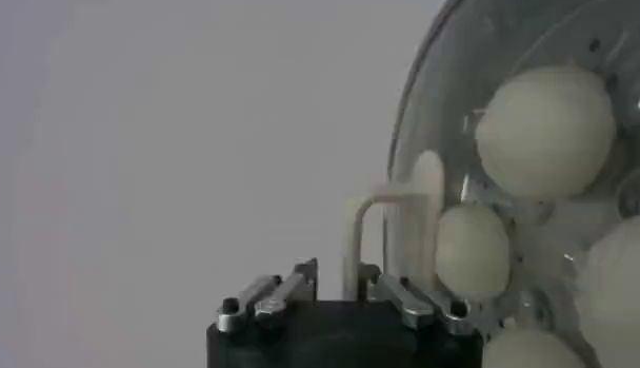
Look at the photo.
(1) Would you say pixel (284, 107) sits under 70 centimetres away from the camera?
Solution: yes
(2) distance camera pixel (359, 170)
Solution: 50.6 centimetres
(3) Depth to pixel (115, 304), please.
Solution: 49.7 centimetres
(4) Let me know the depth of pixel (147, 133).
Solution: 45.7 centimetres
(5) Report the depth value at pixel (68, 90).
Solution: 44.1 centimetres
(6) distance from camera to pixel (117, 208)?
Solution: 47.2 centimetres
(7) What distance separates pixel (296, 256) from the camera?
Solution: 51.5 centimetres
